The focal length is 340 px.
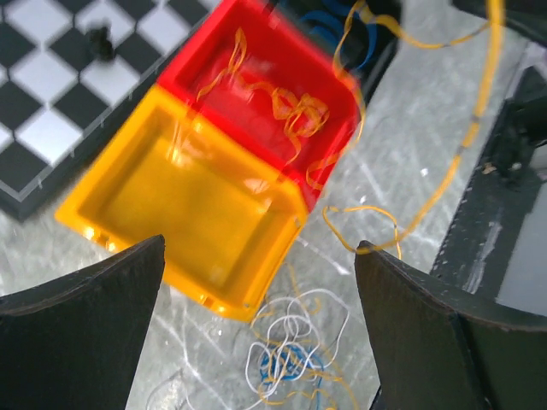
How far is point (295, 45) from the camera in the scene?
0.304m

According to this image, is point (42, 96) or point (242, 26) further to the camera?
point (242, 26)

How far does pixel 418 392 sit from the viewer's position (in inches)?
3.32

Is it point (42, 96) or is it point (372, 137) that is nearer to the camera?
point (42, 96)

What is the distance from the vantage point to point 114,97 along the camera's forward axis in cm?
29.5

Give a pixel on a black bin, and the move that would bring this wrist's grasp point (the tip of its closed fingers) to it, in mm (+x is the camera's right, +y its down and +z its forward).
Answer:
(363, 34), offset (117, -227, 253)

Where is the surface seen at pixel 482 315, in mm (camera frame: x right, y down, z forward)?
(44, 22, 69)

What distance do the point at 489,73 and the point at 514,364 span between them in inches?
22.91

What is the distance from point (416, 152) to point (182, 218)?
311mm

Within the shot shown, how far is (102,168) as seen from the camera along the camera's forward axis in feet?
0.772

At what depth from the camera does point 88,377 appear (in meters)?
0.089

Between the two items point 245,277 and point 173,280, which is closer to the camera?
point 173,280

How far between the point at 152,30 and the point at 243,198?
0.595 feet

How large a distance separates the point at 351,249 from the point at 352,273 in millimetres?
28

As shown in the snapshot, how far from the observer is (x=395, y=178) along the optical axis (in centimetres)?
42.2

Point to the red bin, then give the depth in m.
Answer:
[282, 107], 0.370 m

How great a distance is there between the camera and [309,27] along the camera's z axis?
38.9 cm

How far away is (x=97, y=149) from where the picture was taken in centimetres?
28.9

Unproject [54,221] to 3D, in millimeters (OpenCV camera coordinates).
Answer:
(-190, 13, 288)
